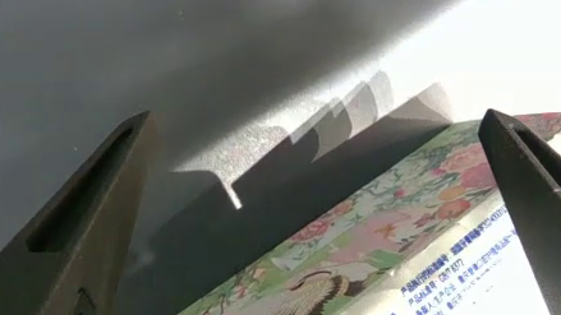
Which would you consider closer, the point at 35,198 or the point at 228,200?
the point at 35,198

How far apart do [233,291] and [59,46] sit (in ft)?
0.32

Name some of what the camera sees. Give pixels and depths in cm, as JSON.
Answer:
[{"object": "flowered box", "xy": [417, 278], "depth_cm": 10.3}]

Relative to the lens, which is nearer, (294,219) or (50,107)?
(50,107)

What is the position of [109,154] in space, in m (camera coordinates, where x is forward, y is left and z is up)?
(0.104, 0.042, 0.001)

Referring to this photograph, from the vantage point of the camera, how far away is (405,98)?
17.6cm

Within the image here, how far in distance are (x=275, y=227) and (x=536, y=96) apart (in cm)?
13.8

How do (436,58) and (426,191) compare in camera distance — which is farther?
(436,58)

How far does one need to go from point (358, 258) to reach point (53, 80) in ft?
0.35

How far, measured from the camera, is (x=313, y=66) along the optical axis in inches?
6.28

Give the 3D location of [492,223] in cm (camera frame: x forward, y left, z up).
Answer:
(11.1, -5.7, -1.8)

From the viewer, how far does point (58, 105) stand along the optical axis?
129 millimetres

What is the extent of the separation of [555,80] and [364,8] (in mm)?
105

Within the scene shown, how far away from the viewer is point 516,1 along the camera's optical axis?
0.19 m

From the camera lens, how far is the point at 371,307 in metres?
0.10

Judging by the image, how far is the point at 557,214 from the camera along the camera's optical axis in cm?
8.7

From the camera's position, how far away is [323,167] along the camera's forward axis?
16.7 centimetres

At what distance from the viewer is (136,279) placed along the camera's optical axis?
0.15 m
